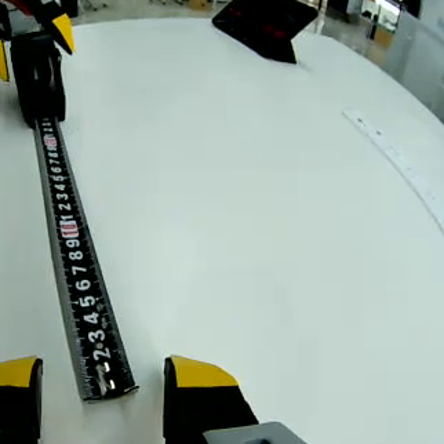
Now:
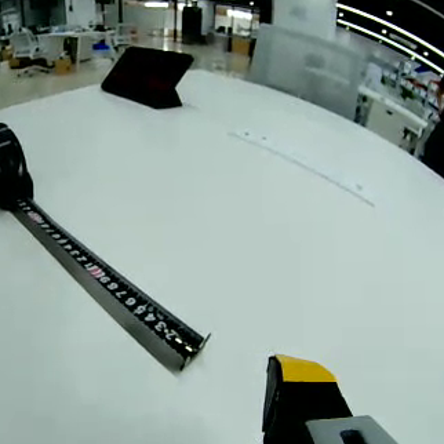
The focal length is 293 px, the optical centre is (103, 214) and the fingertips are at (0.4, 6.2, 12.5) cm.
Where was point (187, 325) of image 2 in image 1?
[124, 354]
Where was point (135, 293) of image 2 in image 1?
[96, 276]
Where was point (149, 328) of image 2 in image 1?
[78, 334]
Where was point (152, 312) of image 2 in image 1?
[98, 312]
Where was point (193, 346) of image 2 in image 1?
[118, 385]
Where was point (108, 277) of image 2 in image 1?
[78, 242]
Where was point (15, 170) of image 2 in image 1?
[46, 82]
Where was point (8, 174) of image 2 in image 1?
[41, 85]
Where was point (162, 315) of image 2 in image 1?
[107, 321]
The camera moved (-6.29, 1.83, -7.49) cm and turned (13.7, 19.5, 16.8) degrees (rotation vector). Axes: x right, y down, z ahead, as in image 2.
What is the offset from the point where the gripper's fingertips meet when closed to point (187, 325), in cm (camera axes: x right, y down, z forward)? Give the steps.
Match in image 1: (124, 354)
Lens distortion: noticeable, but triangulation still works here
Corrected for the turn = (124, 354) rotated by (-13.7, -19.5, -16.8) degrees = (78, 456)
Shift in y = 456 - 325 = 131 px
Pixels from centre = 456 - 214 = 242 px
Depth = (focal length * move down - pixels from centre * move ahead) / shift = (293 * 1.83 - 242 * (-7.49)) / 131 = (536.19 - (-1812.58)) / 131 = 2348.77 / 131 = 17.9 cm
Right of the camera: about 5.6 cm
Down from the camera: about 7.4 cm
From the fingertips = (right, down, depth) - fingertips = (5.6, 7.4, 17.9) - (0.4, 6.2, 12.5) = (5.2, 1.2, 5.4) cm
Between the fingers? no
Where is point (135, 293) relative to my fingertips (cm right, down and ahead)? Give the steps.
Match in image 1: (96, 276)
Lens distortion: small
Corrected for the turn = (96, 276) rotated by (-13.7, -19.5, -16.8) degrees = (20, 376)
Shift in x = 20 - 135 = -115 px
Pixels from centre = 20 - 103 = -83 px
Depth = (focal length * move right - pixels from centre * move ahead) / shift = (293 * (-6.29) - (-83) * (-7.49)) / (-115) = (-1842.97 - 621.67) / (-115) = -2464.64 / (-115) = 21.4 cm
Right of the camera = (x - centre x) * depth / focal length = (135 - 103) * 21.4 / 293 = 2.3 cm
Down from the camera = (y - centre y) * depth / focal length = (293 - 214) * 21.4 / 293 = 5.8 cm
From the fingertips = (right, down, depth) - fingertips = (2.3, 5.8, 21.4) - (0.4, 6.2, 12.5) = (1.9, -0.4, 8.9) cm
Between the fingers? no
